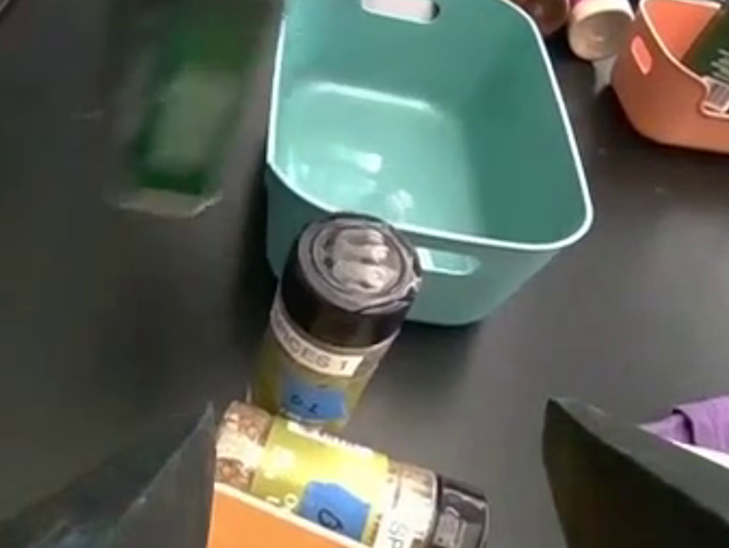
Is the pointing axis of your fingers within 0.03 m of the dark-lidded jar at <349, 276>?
yes
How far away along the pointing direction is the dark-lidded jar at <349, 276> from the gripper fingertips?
0.121 m
